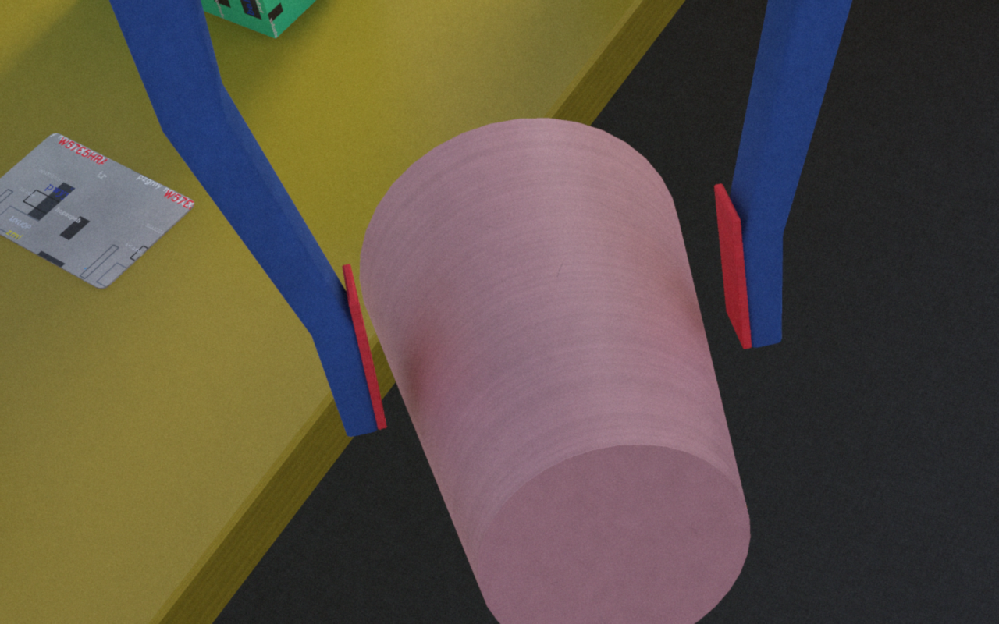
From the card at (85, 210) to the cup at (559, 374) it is 18.7 inches.
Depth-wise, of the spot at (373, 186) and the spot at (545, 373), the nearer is the spot at (545, 373).
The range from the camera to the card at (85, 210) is 31.5 inches.
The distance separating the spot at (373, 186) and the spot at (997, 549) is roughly 30.5 inches.
